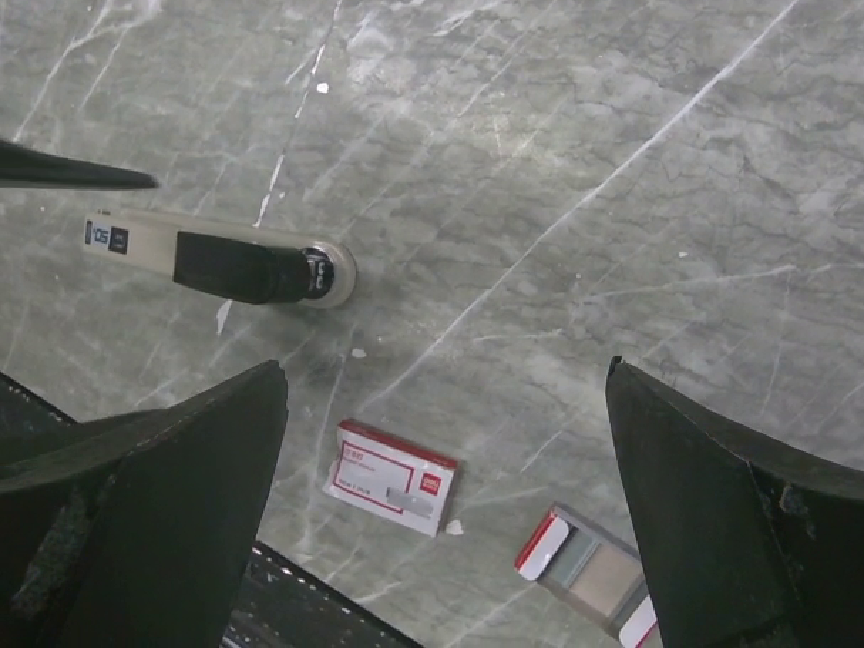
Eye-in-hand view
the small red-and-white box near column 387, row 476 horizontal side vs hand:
Left
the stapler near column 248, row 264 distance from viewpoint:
248 mm
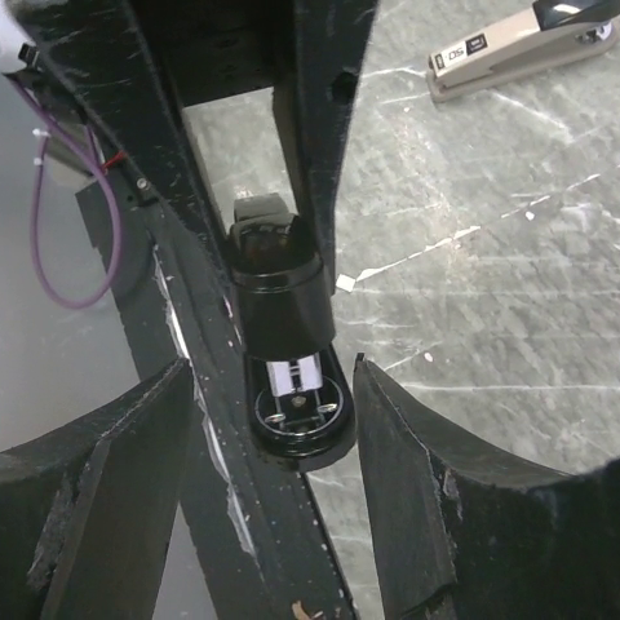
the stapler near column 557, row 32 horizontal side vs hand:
Right
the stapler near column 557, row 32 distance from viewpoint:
388 mm
